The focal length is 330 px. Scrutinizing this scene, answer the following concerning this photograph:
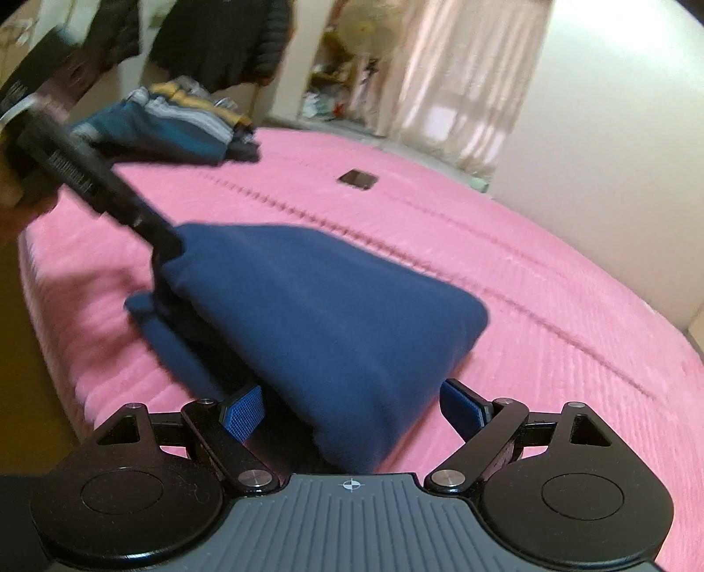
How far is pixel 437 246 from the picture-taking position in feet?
1.431

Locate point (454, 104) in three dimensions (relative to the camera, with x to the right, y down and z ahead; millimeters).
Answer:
(638, -1277, 1722)

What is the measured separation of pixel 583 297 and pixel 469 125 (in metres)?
1.673

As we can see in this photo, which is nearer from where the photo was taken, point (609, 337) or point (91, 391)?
point (91, 391)

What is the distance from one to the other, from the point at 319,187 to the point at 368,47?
1.640m

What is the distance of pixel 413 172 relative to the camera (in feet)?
3.187

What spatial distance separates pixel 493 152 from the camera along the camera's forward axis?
1.679 metres

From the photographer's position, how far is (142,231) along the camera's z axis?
155 millimetres

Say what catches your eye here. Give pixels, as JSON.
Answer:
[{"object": "garment", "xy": [317, 308]}]

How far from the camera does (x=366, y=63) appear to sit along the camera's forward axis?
1.755 metres

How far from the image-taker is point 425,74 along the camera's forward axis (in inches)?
68.45

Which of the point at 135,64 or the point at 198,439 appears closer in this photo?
the point at 198,439

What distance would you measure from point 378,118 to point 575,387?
83.17 inches

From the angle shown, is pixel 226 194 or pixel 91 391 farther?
pixel 226 194

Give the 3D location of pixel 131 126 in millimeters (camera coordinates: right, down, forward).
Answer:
(-419, -338, 443)

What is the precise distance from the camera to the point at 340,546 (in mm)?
41

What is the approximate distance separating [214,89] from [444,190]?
97.9cm

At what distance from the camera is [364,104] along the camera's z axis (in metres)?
1.917
